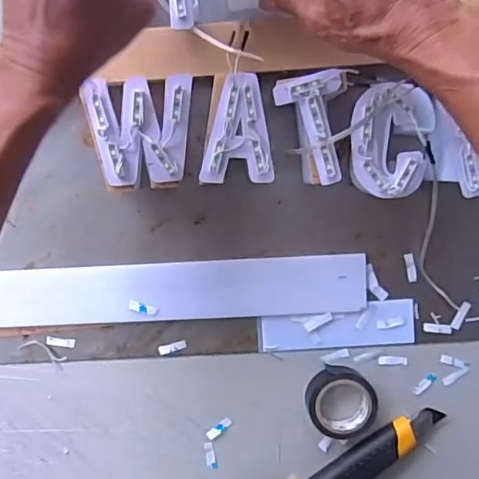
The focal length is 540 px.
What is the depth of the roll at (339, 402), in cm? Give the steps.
Opposite edges: (341, 365), (341, 439)
True size ~ 6.5 cm
Size in the image = 439 - 365 = 74 px
Depth = focal length * true size / size in the image = 540 * 6.5 / 74 = 47.4 cm
